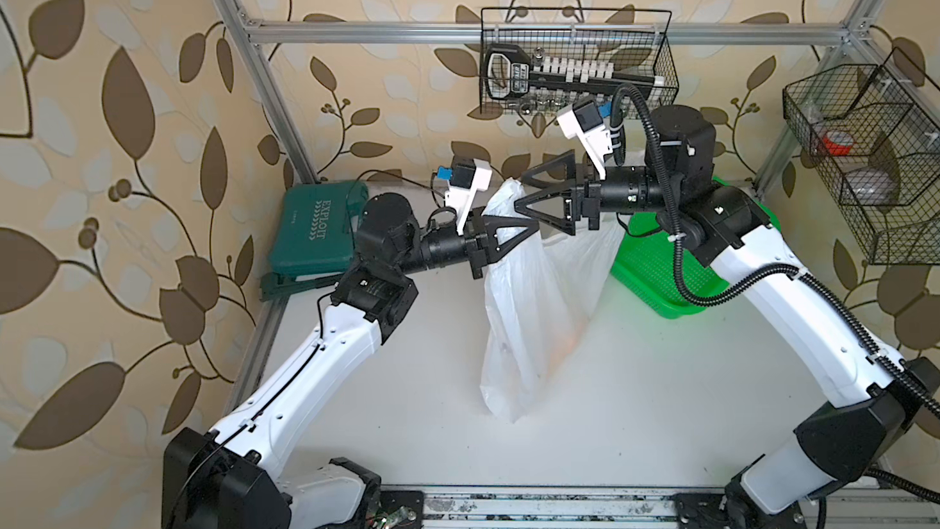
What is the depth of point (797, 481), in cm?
55.9
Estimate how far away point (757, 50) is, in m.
0.975
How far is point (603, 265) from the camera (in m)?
0.845
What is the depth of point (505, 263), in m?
0.647
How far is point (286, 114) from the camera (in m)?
1.102
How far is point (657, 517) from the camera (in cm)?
76.5
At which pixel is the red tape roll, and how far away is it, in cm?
(839, 143), 82.8 cm
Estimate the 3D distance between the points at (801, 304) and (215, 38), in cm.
104.4
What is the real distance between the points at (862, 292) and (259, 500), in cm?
106.0
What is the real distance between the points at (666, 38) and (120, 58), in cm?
90.4
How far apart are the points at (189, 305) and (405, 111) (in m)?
0.586
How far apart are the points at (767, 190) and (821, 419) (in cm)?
92.4
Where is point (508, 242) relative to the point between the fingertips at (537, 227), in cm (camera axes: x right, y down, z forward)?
-3.9, 2.0, 0.2
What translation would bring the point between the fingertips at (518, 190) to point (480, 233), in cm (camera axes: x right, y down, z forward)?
-4.7, 5.5, -2.8
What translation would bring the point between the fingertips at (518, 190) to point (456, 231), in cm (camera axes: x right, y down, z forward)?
-7.7, 5.3, -1.7
